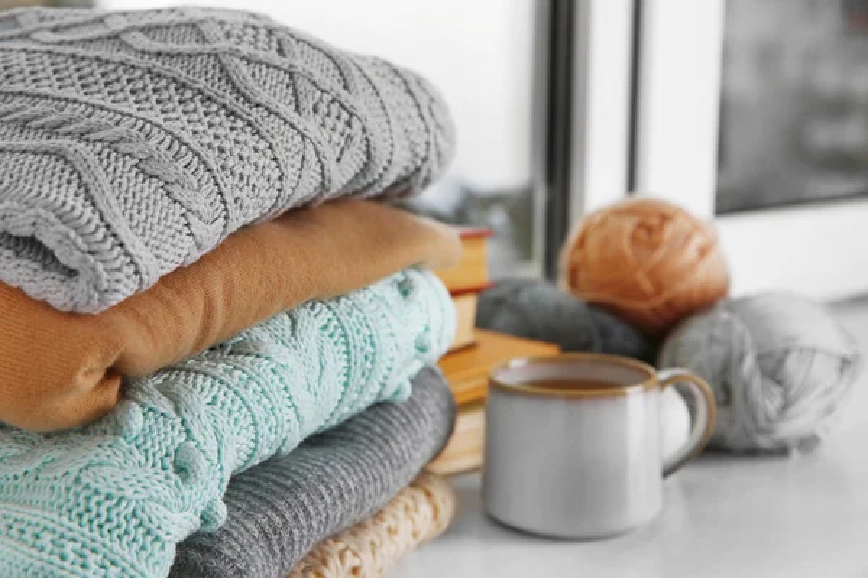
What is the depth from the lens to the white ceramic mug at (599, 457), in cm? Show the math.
Opposite edges: (484, 433), (711, 433)
True size across the line of sight: about 10.1 cm
Apparent size = 711 - 484 = 227 px
Focal length: about 1040 px
Distance = focal length * true size / apparent size = 1040 * 10.1 / 227 = 46.3 cm
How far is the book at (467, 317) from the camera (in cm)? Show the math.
Opposite edges: (465, 292), (463, 347)
True size across the line of sight: about 3.1 cm
Apparent size = sqrt((465 - 463)^2 + (347 - 292)^2) = 55 px
Distance = focal length * true size / apparent size = 1040 * 3.1 / 55 = 58.6 cm
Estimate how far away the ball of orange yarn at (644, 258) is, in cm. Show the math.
Opposite edges: (560, 270), (728, 270)
True size across the line of sight: about 10.7 cm
Apparent size = 728 - 560 = 168 px
Distance = focal length * true size / apparent size = 1040 * 10.7 / 168 = 66.2 cm
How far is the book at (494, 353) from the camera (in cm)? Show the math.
Opposite edges: (458, 405), (553, 344)
True size across the line of sight: about 6.2 cm
Apparent size = sqrt((553 - 458)^2 + (405 - 344)^2) = 113 px
Distance = focal length * true size / apparent size = 1040 * 6.2 / 113 = 57.1 cm
